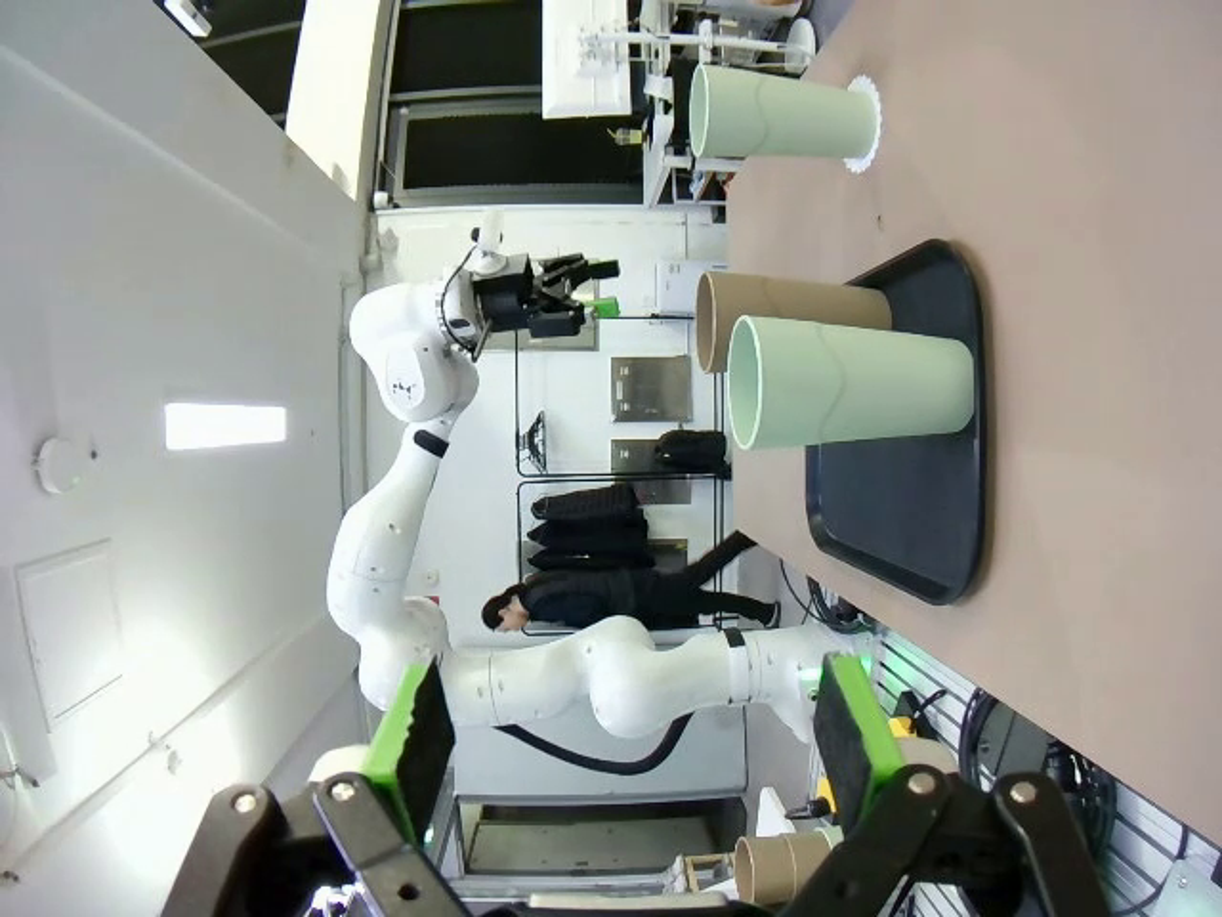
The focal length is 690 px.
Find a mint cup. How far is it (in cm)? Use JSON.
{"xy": [808, 383], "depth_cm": 39.8}
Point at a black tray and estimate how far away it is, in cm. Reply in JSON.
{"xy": [892, 505], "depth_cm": 55.3}
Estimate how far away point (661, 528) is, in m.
4.205
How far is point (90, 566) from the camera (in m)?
1.729
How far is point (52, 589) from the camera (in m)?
1.528
